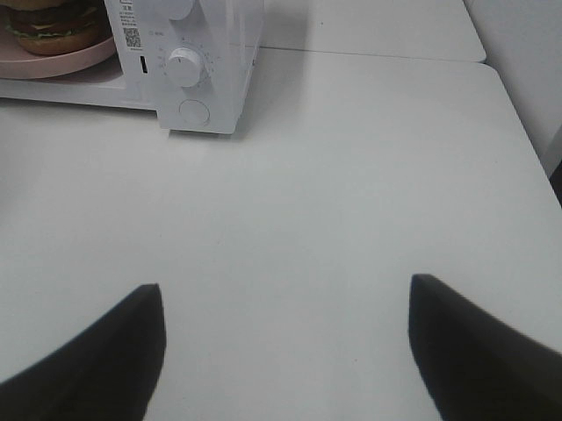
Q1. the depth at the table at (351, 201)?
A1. About 483 millimeters.

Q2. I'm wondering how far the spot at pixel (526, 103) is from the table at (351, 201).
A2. About 317 millimeters.

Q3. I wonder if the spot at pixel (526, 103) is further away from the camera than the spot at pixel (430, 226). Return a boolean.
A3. True

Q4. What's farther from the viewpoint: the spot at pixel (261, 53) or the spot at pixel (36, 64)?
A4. The spot at pixel (261, 53).

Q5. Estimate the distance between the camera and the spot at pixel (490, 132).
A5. About 575 millimeters.

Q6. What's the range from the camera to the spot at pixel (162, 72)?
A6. About 475 millimeters.

